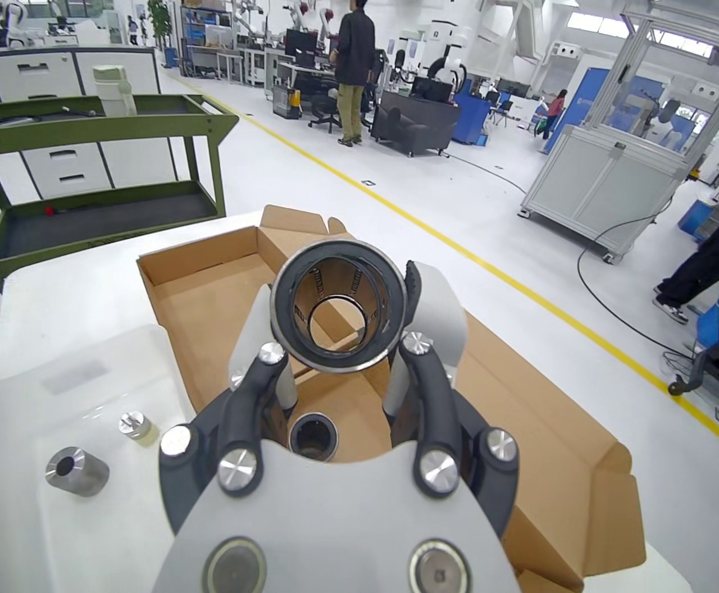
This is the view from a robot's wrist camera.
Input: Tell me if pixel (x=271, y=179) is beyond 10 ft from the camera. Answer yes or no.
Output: No
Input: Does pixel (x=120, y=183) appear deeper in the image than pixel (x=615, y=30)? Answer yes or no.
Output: No
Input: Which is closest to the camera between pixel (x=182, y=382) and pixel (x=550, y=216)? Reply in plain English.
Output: Pixel (x=182, y=382), it seems.
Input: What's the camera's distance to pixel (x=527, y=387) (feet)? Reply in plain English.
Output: The camera is 1.4 ft from pixel (x=527, y=387).
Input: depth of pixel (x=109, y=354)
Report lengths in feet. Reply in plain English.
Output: Roughly 1.0 ft.
